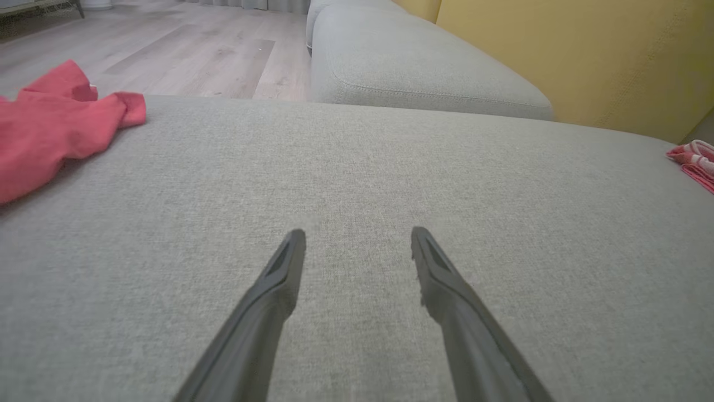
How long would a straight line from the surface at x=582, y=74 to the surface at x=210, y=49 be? 194.2 cm
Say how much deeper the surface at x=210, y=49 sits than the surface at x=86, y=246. 153.3 cm
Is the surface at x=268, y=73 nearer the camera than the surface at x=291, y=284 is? No
